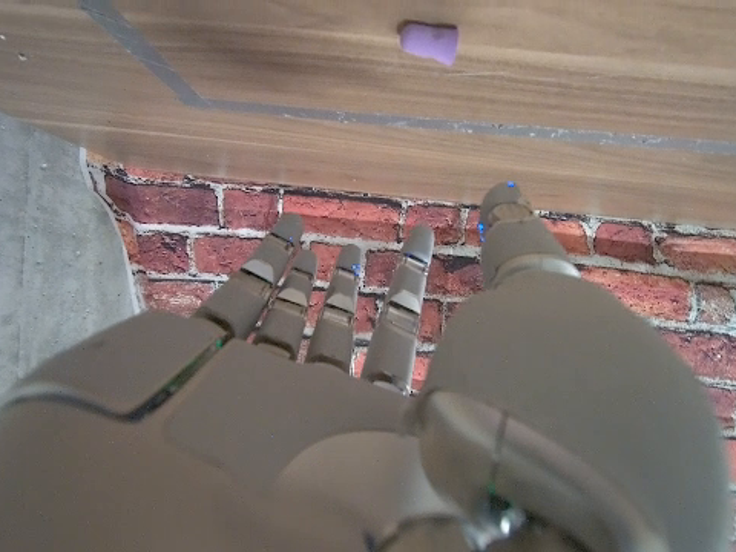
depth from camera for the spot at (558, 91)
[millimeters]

202 mm

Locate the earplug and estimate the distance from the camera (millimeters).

(428, 43), 158 mm

